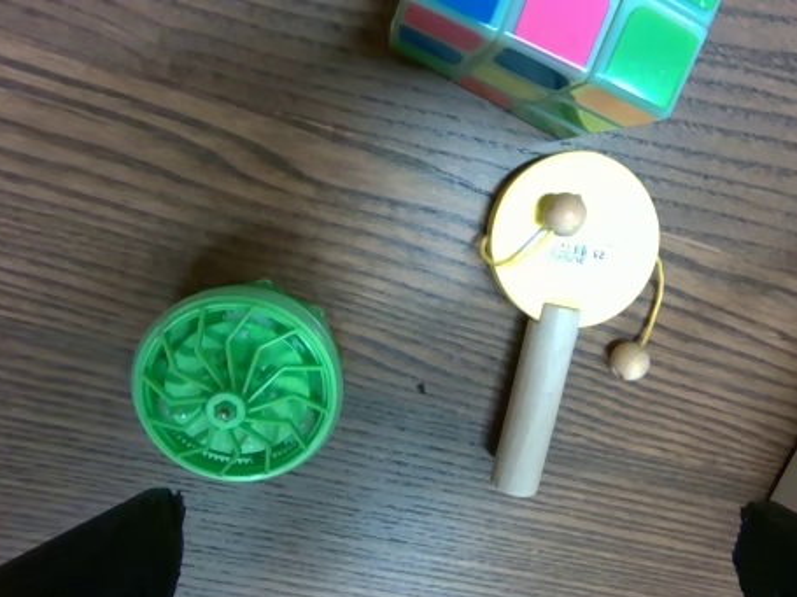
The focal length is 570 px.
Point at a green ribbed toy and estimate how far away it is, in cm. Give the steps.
Location: (237, 384)
Endpoints: (137, 409), (339, 358)
Apparent size = sqrt((339 - 137)^2 + (409 - 358)^2) = 208 px
Real size: about 5.1 cm
Depth = focal length * real size / apparent size = 570 * 5.1 / 208 = 14.0 cm
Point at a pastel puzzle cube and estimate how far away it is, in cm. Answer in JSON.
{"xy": [578, 62], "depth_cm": 10.4}
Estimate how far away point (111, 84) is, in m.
0.143
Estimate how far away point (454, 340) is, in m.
0.173
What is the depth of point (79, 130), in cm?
14.4
